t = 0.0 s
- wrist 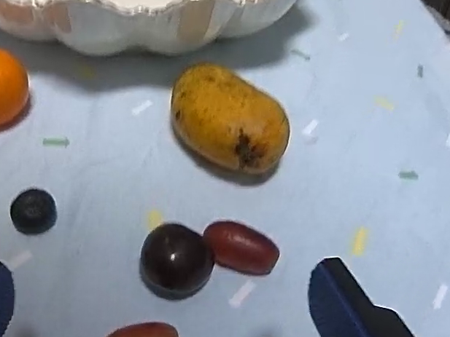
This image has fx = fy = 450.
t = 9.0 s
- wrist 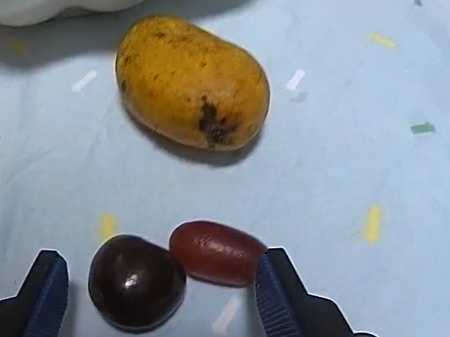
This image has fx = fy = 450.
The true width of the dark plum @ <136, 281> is 1.1 inches.
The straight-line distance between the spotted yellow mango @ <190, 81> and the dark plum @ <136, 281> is 2.7 inches.
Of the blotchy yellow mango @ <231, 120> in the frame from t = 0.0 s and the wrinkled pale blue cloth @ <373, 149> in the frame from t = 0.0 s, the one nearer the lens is the blotchy yellow mango.
